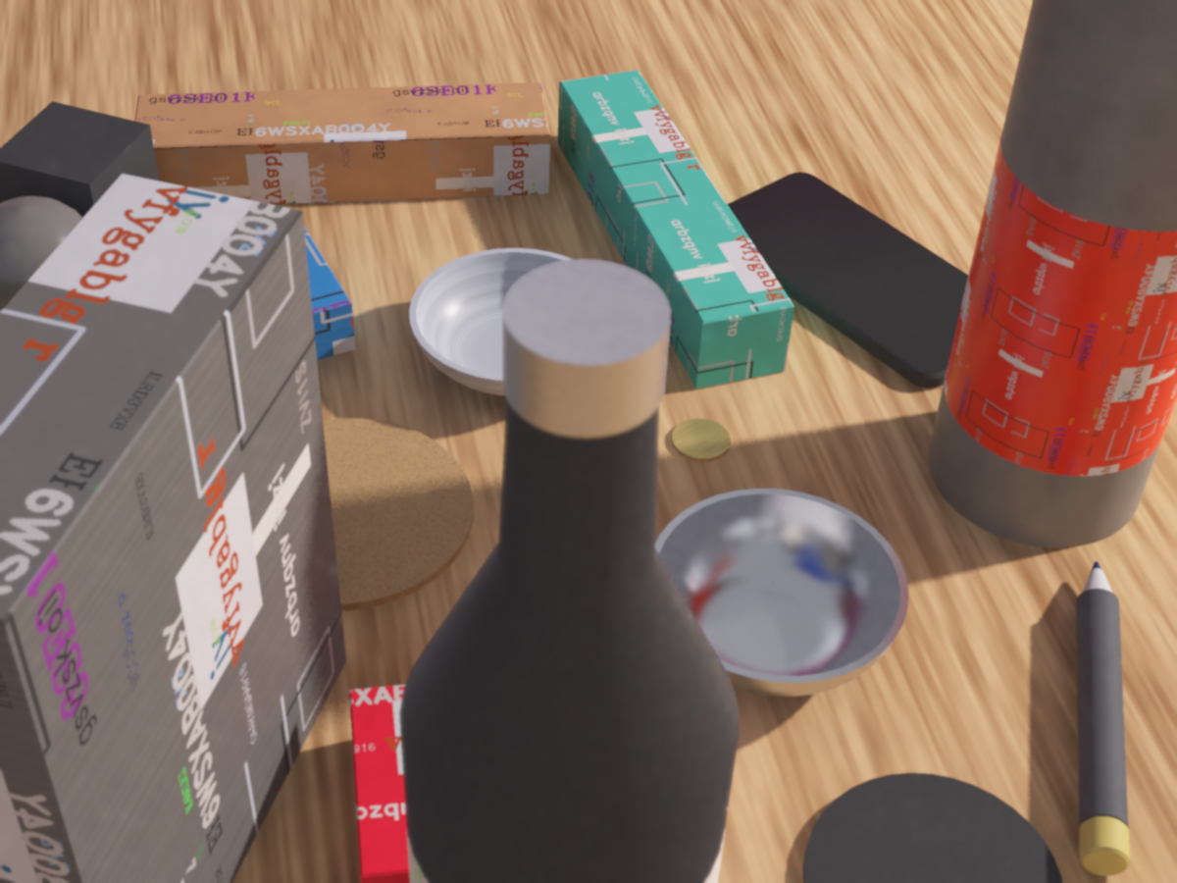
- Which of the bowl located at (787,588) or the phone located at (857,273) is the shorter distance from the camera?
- the bowl
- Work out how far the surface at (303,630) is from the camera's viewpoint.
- 57.6 centimeters
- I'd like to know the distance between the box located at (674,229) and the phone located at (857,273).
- 9.3 centimeters
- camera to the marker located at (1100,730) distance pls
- 60.0 centimeters
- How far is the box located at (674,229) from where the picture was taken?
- 77.0 centimeters
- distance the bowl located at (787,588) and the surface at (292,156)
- 33.0 centimeters
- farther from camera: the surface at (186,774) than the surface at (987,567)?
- no
